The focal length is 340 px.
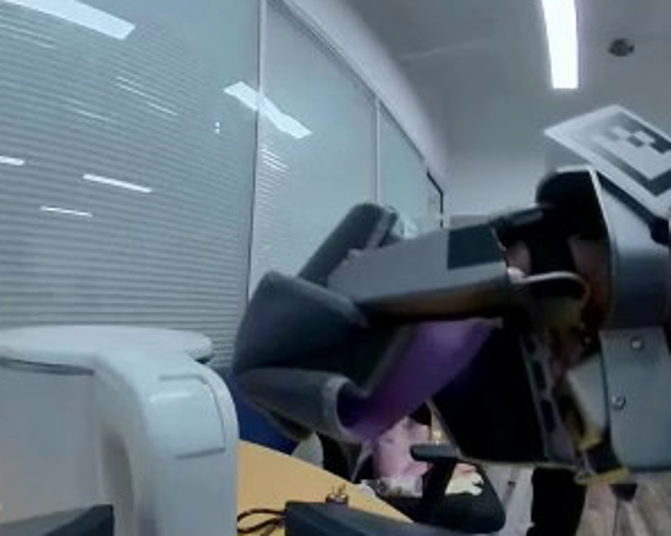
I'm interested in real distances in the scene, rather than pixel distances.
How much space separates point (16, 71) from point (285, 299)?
0.900 metres

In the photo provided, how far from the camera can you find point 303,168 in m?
1.506

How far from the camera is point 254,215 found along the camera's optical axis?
120.8 cm

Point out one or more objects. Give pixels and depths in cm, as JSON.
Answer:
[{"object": "white kettle", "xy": [71, 428], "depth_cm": 9.6}]

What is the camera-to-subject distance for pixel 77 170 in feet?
2.172

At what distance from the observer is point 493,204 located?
13.395 ft

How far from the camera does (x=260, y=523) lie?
0.340 meters

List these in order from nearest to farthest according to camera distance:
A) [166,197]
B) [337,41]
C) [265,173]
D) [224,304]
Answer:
[166,197] → [224,304] → [265,173] → [337,41]

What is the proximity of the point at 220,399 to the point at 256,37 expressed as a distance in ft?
5.073

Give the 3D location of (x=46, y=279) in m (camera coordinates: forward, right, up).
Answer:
(0.578, -0.625, 0.004)

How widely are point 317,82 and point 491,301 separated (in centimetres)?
178.7

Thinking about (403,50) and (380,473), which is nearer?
(380,473)

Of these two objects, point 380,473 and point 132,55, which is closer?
point 132,55

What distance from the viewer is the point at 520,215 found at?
143mm

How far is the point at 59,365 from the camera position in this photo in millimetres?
101

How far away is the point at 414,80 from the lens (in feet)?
10.694

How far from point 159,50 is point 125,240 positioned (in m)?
0.603

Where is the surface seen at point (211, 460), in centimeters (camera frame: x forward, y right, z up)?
(8.4, -3.4, -5.6)
